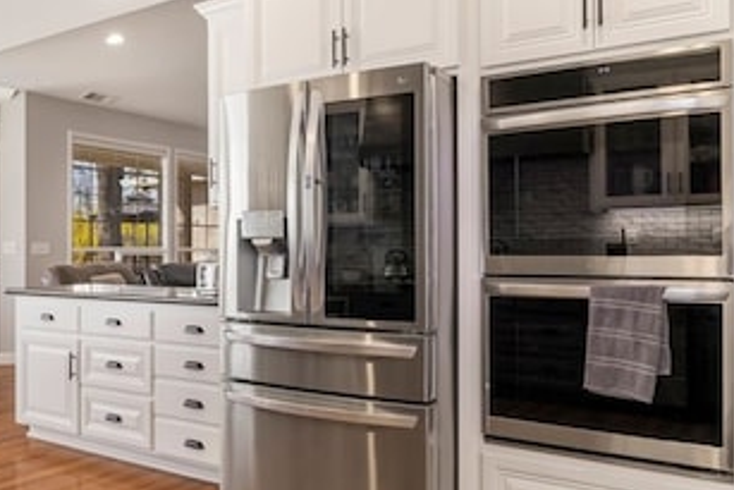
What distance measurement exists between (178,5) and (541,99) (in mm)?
3087

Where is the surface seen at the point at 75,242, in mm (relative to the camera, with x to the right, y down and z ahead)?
(-3113, -30, 7441)

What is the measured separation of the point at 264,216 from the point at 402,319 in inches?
26.3

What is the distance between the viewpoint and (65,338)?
3840 mm

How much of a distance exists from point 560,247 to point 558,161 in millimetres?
290

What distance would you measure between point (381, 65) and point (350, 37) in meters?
0.18

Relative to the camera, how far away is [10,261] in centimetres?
682

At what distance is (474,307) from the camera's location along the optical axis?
2.73 metres

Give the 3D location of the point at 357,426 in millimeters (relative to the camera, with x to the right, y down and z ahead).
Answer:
(-46, 661, 2698)

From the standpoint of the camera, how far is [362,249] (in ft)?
9.09

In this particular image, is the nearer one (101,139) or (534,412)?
(534,412)

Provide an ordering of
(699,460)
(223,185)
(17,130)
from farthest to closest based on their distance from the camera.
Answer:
(17,130) > (223,185) > (699,460)

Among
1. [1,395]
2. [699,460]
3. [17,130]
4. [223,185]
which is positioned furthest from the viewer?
[17,130]

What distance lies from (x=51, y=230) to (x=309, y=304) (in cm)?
528

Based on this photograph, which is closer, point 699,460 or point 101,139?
point 699,460

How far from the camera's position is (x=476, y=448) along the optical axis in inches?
108

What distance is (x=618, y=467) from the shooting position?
256 centimetres

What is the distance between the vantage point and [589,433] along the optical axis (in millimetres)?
2587

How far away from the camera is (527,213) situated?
8.83 ft

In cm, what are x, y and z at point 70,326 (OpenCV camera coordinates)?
(-163, 45, 383)

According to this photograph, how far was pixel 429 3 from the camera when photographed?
2.81 metres

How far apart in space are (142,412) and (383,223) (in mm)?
1727
